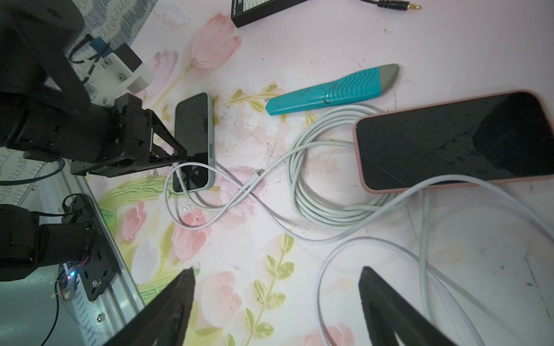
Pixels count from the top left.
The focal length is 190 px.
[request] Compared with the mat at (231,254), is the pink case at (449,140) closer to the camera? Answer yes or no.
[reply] yes
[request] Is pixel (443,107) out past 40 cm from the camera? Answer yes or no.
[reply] no
